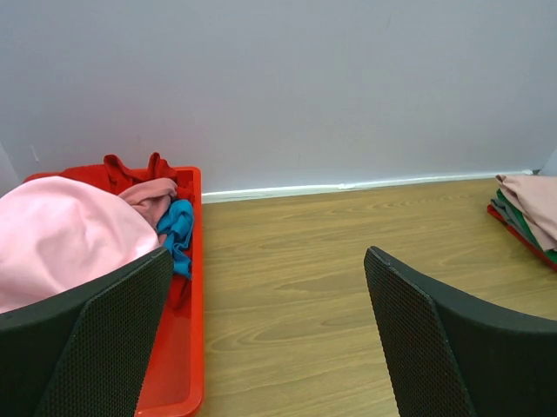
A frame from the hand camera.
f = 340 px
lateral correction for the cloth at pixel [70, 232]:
left
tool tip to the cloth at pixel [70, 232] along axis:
6 inches
